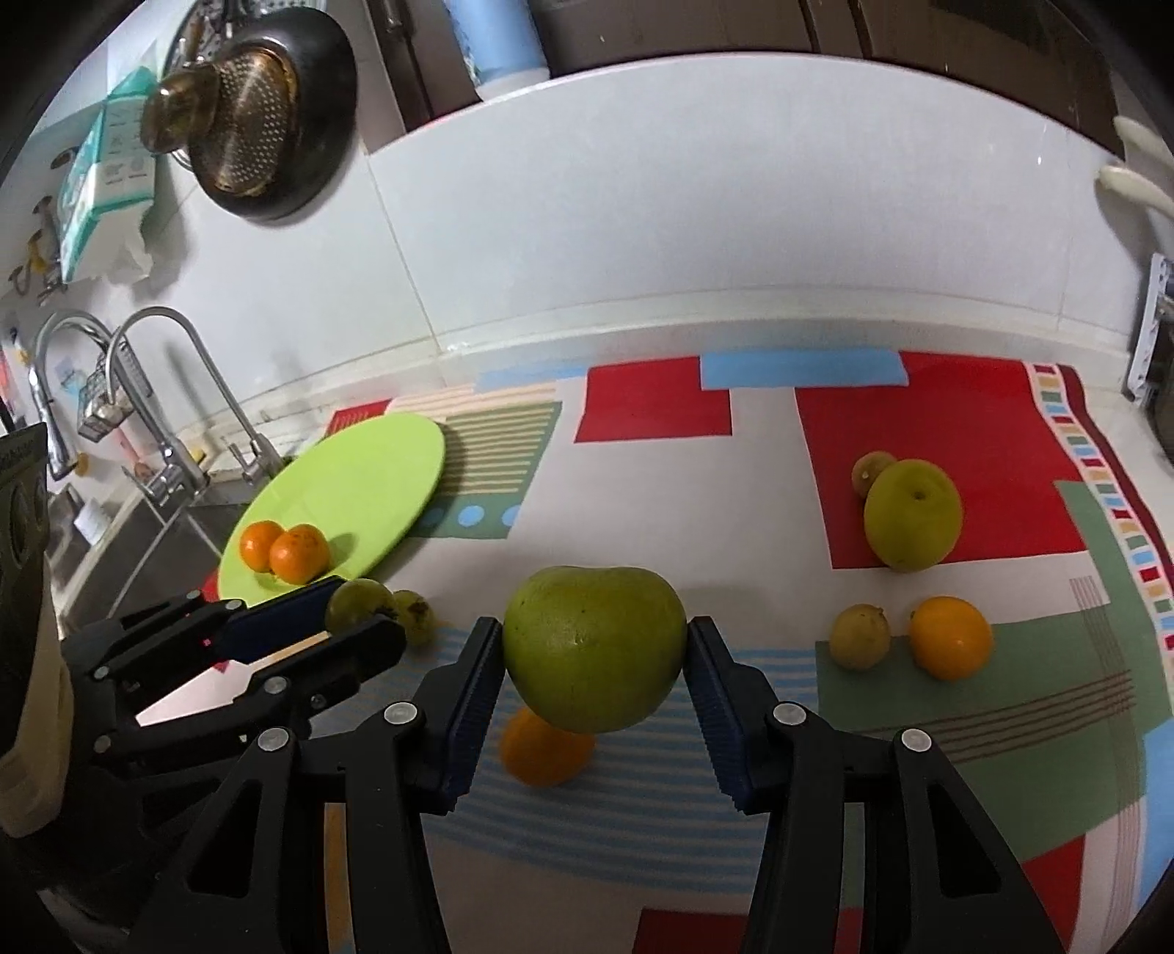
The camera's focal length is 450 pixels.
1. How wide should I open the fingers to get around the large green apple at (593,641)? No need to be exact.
About 4 centimeters.
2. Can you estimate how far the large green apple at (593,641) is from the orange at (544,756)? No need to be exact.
About 7 centimeters.
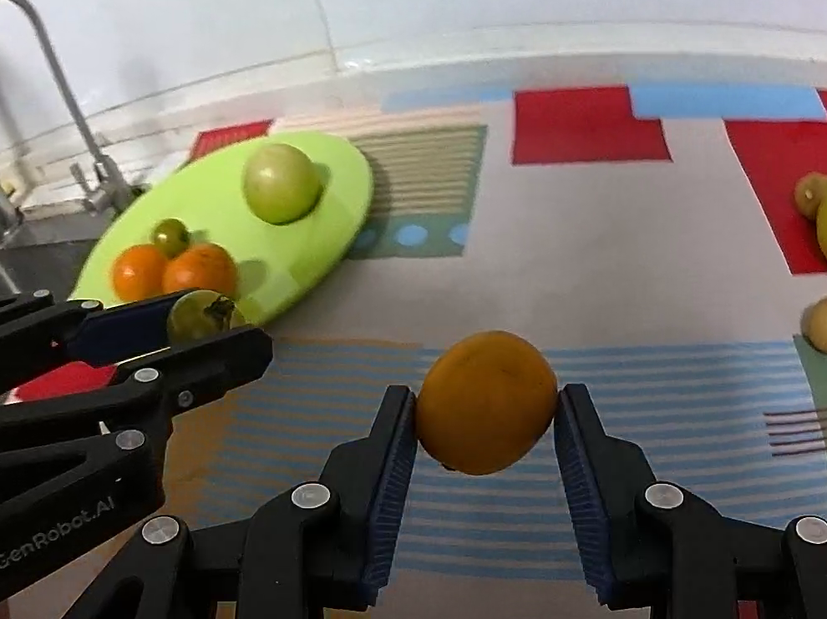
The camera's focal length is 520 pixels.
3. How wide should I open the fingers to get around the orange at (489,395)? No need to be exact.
About 3 centimeters.
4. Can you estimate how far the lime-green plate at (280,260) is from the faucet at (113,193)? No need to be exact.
About 26 centimeters.
